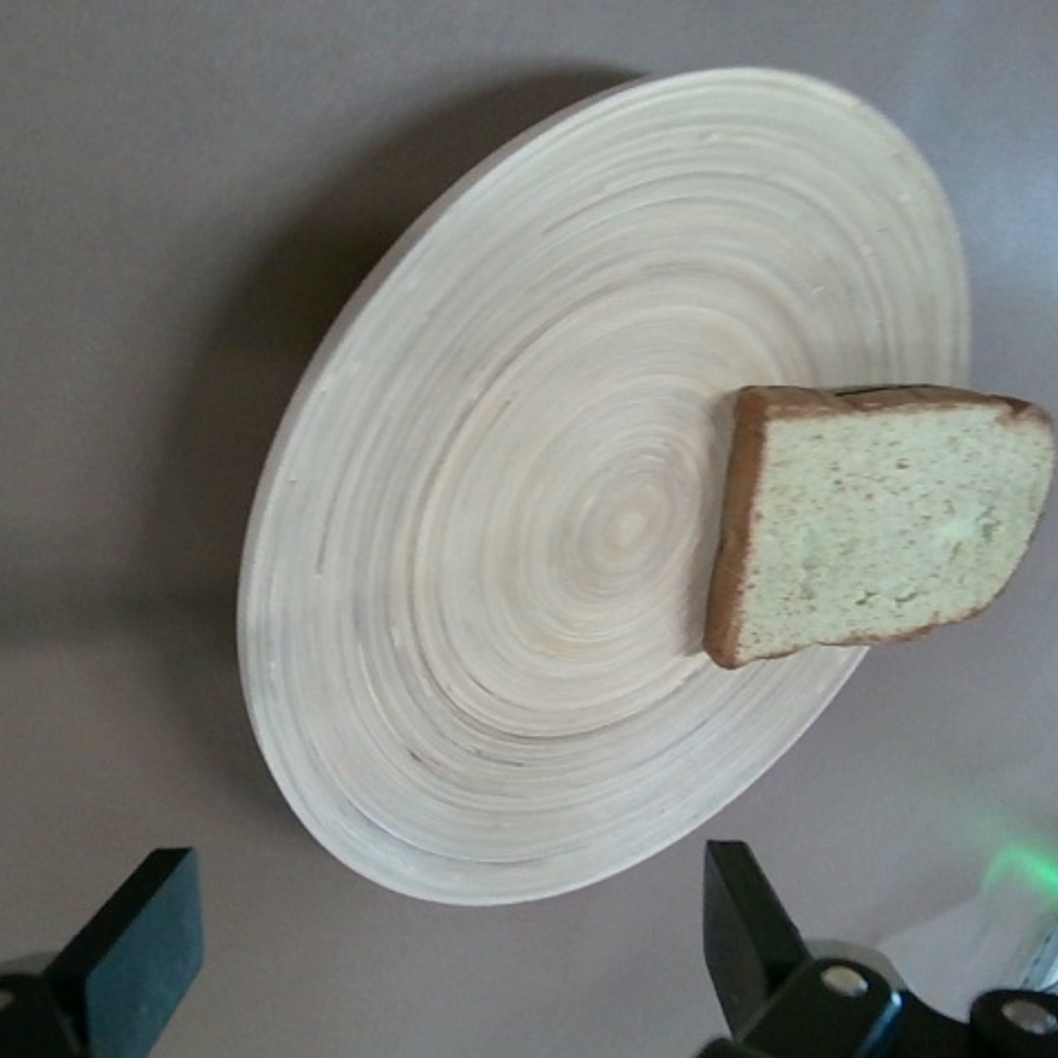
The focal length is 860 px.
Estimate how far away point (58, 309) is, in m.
0.199
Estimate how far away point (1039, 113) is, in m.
0.356
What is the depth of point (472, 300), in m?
0.223
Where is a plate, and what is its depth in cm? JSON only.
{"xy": [525, 508], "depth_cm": 28.7}
